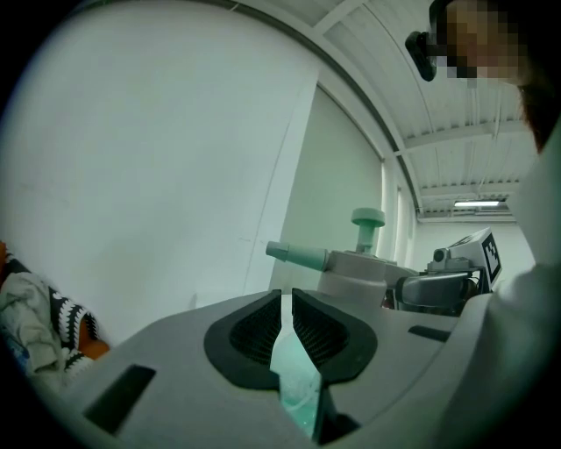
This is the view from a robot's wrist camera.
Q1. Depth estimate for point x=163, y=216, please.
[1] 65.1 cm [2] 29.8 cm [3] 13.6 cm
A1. 2

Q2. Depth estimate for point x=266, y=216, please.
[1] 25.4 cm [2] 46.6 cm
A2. 2

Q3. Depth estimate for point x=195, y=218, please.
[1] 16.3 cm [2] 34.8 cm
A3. 2

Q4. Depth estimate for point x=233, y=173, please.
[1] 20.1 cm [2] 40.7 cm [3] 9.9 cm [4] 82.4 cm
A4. 2

